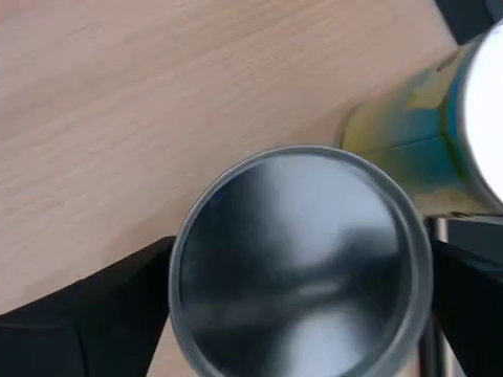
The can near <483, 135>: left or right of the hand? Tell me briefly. Relative to my fingers, the can near <483, 135> is on my right.
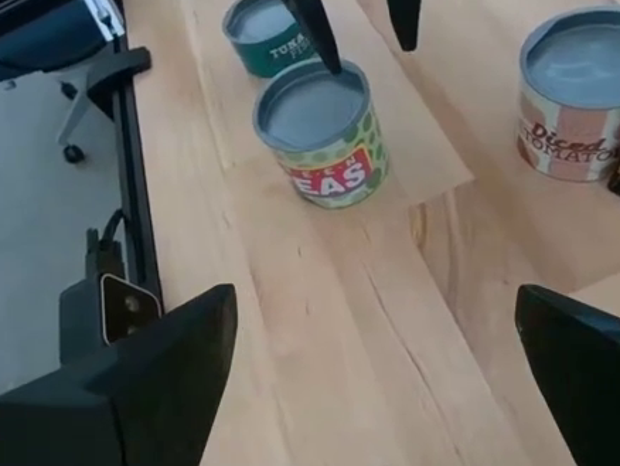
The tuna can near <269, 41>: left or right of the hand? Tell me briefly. Relative to my fingers, the tuna can near <269, 41> is on my left.
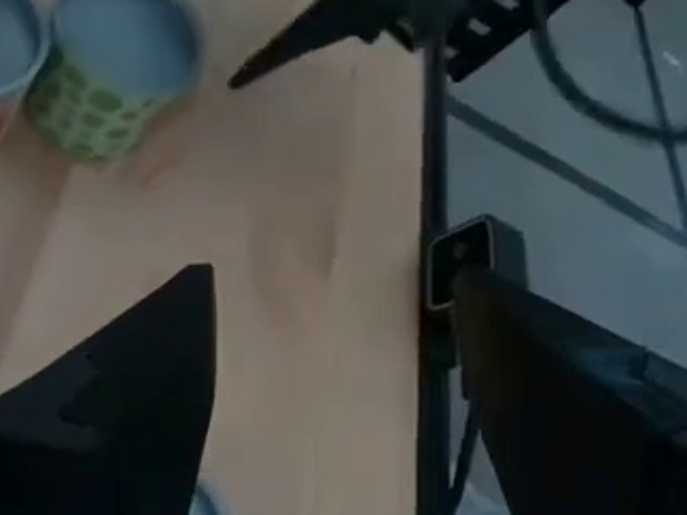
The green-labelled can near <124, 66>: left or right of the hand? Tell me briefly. Relative to my fingers, the green-labelled can near <124, 66> is on my left.
